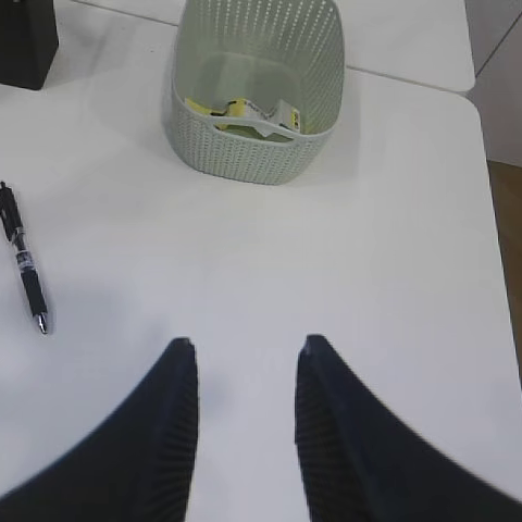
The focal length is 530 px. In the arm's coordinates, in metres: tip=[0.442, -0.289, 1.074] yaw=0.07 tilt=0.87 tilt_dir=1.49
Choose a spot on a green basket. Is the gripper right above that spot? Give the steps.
Green basket: pixel (253, 152)
Going straight down, the gripper lands at: (167, 445)
Offset right in the picture ≈ 0.062 m
Offset up in the picture ≈ 0.235 m
Picture right, in the arm's axes = (cos(yaw), sin(yaw)) = (cos(0.07), sin(0.07)) = (0.998, 0.070)
Picture up, in the arm's axes = (-sin(yaw), cos(yaw)) = (-0.070, 0.998)
Move = offset right × picture right + offset up × picture up = 0.062 × (0.998, 0.070) + 0.235 × (-0.070, 0.998) = (0.045, 0.239) m
Goal = tip + move = (0.442, -0.289) + (0.045, 0.239) = (0.487, -0.050) m
Length of the move = √(0.045² + 0.239²) = 0.243 m
Lined up (within 0.02 m)? 0.243 ≥ 0.02, so no
